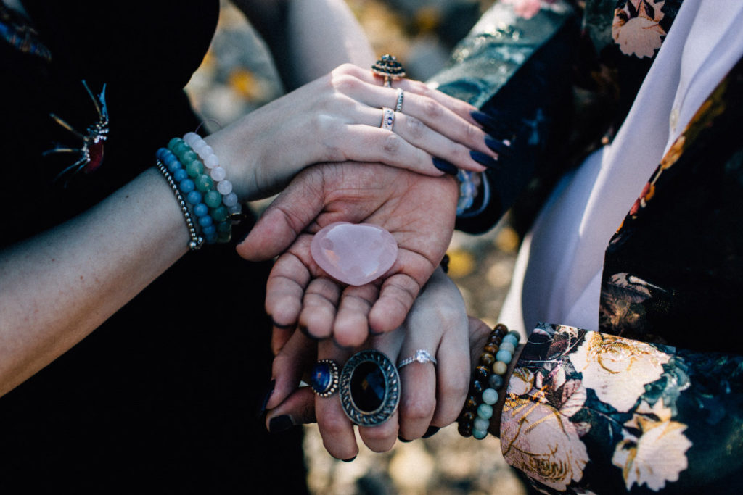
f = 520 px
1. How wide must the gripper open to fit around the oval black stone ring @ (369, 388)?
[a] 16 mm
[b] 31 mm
b
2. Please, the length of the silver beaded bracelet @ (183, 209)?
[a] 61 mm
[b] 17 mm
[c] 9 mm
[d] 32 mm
a
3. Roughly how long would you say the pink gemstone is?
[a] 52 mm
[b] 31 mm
a
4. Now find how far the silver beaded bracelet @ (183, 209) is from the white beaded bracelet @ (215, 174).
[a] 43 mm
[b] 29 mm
b
